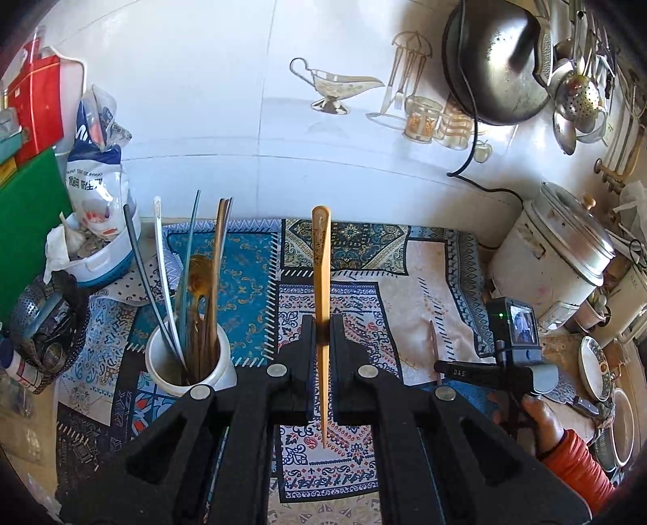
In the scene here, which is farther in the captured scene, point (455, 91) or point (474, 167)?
point (474, 167)

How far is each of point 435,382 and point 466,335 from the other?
11.6 centimetres

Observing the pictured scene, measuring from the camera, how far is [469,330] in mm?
374

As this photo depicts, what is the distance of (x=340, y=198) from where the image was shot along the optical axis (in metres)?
0.416

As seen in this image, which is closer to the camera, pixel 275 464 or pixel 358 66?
pixel 275 464

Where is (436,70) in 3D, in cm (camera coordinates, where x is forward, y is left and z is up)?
(25.8, -16.5, 28.0)

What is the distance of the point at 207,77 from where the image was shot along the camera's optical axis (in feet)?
0.817

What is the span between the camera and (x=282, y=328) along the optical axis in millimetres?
341

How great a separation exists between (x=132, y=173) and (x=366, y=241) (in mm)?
459

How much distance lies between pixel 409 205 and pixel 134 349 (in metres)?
0.514

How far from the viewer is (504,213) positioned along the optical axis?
1.486 ft

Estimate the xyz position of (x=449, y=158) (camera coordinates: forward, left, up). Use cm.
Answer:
(36.7, -21.6, 17.5)

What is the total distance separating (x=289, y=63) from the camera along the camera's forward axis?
25.3 cm

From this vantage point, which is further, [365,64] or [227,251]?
[227,251]

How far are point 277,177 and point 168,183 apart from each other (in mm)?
196

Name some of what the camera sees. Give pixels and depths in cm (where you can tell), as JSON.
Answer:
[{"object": "cup", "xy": [190, 364], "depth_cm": 22.9}, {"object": "cooker", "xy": [550, 258]}]

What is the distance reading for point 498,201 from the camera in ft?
1.413

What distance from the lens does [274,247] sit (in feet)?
1.483
